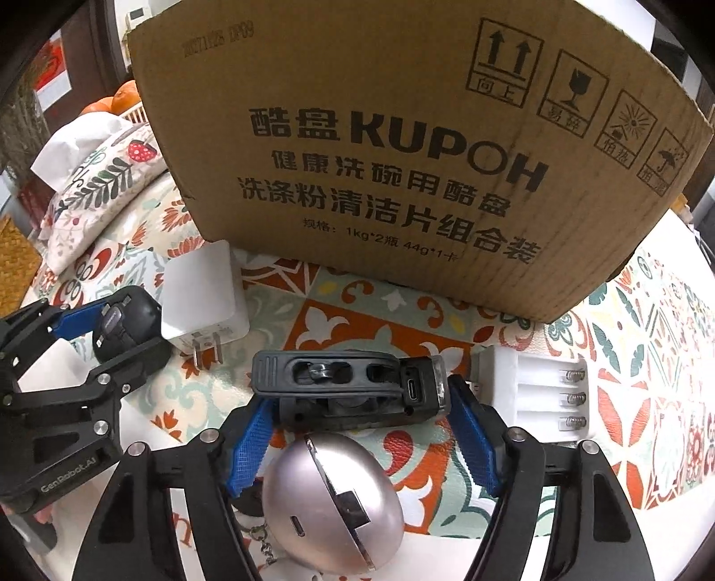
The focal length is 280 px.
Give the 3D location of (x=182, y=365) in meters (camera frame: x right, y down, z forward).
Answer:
(-0.099, 0.032, 0.126)

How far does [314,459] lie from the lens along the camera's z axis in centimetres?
8.5

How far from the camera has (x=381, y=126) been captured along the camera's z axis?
74mm

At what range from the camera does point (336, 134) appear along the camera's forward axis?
81mm

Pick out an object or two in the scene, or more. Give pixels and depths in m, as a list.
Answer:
- reel (139, 313): 0.112 m
- silver egg-shaped gadget (331, 496): 0.077 m
- white battery charger (536, 389): 0.117 m

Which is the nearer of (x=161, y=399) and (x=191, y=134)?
(x=191, y=134)

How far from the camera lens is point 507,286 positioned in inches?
4.82

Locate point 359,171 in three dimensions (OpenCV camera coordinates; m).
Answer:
(-0.001, -0.050, 0.092)

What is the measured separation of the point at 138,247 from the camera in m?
0.167

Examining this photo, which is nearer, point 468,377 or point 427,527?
point 427,527

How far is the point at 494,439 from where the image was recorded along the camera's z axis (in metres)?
0.069

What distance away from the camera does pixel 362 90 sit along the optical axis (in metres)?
0.064

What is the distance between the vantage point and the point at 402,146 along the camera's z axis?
78mm

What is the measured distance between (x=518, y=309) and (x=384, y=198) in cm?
9.6

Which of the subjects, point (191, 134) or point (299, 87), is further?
point (191, 134)

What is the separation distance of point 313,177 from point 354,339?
7.9 centimetres

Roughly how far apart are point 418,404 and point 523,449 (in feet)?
0.143

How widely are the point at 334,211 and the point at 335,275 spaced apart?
48 millimetres
